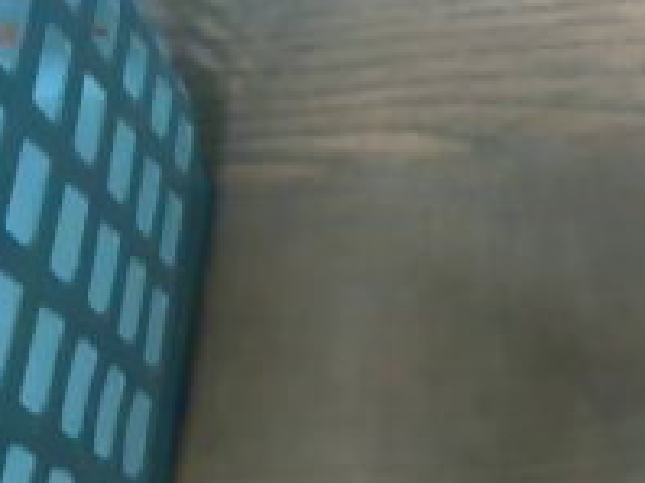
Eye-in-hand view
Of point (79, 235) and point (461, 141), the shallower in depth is point (79, 235).
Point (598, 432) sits 35 cm from the camera.
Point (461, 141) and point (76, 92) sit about 16 cm from each other.
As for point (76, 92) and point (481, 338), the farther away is point (481, 338).
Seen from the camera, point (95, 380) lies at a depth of 32 cm.
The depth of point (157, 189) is 37 cm.
